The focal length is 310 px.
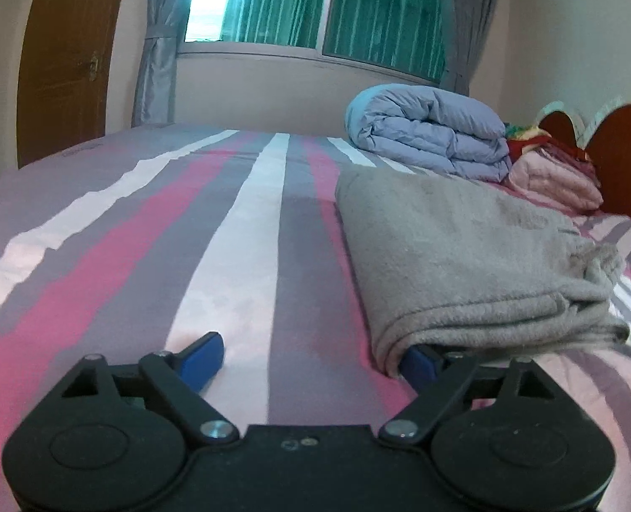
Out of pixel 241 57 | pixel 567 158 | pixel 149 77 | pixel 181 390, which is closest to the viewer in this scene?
pixel 181 390

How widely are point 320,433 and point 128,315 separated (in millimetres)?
138

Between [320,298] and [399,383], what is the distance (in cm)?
7.4

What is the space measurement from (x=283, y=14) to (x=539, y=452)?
1958 mm

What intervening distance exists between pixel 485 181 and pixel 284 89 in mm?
1155

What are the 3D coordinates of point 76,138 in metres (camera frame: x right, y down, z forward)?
(-1.431, -0.724, 1.380)

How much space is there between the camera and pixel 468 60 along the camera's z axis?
144.0cm

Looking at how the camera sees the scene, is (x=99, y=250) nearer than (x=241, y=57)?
Yes

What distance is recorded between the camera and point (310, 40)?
1.47 m

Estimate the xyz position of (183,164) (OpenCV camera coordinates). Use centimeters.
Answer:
(-22.2, -15.6, 48.1)

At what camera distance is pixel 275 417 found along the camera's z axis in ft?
0.35

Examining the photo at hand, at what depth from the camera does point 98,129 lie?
139.5cm

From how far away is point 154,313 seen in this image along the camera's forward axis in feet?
0.51

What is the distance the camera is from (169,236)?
0.24 m

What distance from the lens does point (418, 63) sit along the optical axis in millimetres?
1590

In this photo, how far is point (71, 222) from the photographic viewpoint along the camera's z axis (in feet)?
0.80

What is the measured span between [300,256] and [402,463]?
0.19 meters

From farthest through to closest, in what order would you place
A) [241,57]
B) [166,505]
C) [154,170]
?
[241,57] → [154,170] → [166,505]

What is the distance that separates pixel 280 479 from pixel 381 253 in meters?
0.14

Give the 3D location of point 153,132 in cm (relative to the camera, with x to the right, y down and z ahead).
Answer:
(-51.1, -39.6, 84.6)

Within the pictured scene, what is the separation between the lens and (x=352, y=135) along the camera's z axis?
3.085ft

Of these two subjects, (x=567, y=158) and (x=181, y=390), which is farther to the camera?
(x=567, y=158)

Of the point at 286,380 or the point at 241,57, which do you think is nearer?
the point at 286,380
